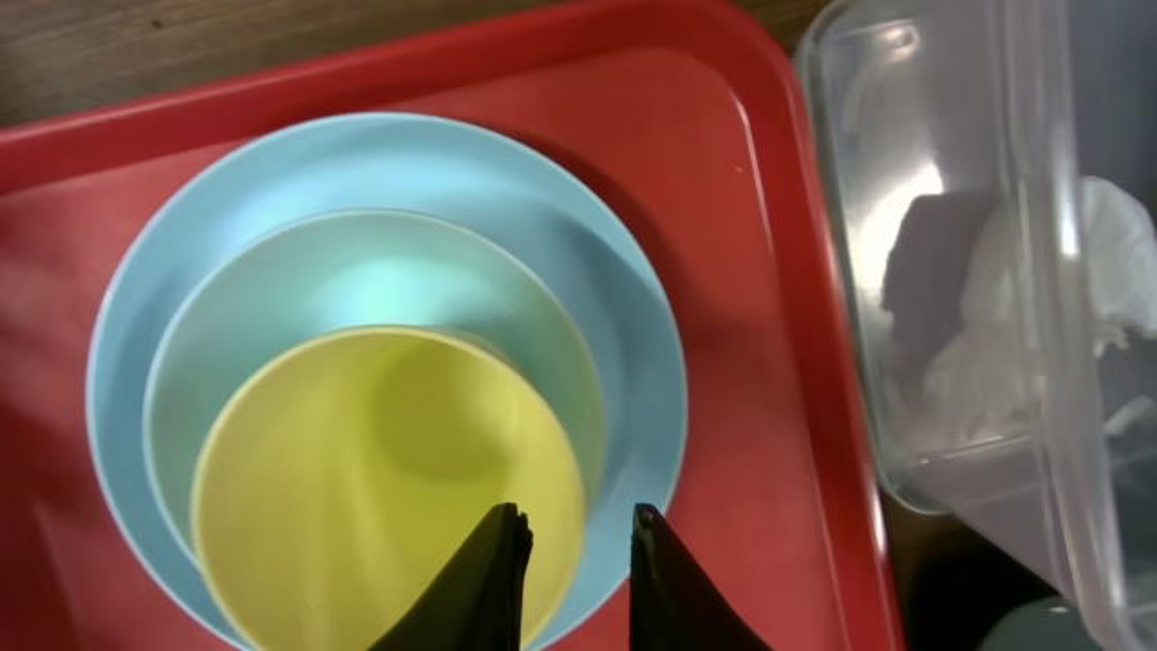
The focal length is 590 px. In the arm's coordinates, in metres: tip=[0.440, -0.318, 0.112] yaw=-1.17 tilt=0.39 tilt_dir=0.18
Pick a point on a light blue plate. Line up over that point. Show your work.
Light blue plate: at (651, 364)
Spot straight below the gripper: (550, 408)
Gap right in the picture ≈ 0.034 m
Gap up in the picture ≈ 0.015 m
Picture right, in the arm's axes = (cos(yaw), sin(yaw)) = (cos(-1.17), sin(-1.17)) = (0.390, -0.921)
Picture up, in the arm's axes = (-sin(yaw), cos(yaw)) = (0.921, 0.390)
Move = gap right · picture right + gap up · picture up = 0.034 · (0.390, -0.921) + 0.015 · (0.921, 0.390) = (0.027, -0.025) m
New position = tip + move = (0.440, -0.318) + (0.027, -0.025) = (0.467, -0.343) m
Distance to move = √(0.027² + (-0.025)²) = 0.037 m
Lined up before moving (within 0.02 m)? 0.037 ≥ 0.02, so no
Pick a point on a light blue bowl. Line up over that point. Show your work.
Light blue bowl: at (362, 167)
Spot straight below the gripper: (550, 408)
Gap right in the picture ≈ -0.060 m
Gap up in the picture ≈ 0.077 m
Picture right, in the arm's axes = (cos(yaw), sin(yaw)) = (cos(-1.17), sin(-1.17)) = (0.390, -0.921)
Picture up, in the arm's axes = (-sin(yaw), cos(yaw)) = (0.921, 0.390)
Move = gap right · picture right + gap up · picture up = -0.060 · (0.390, -0.921) + 0.077 · (0.921, 0.390) = (0.048, 0.085) m
New position = tip + move = (0.440, -0.318) + (0.048, 0.085) = (0.488, -0.233) m
Distance to move = √(0.048² + 0.085²) = 0.098 m
Lined up before moving (within 0.02 m)? 0.098 ≥ 0.02, so no
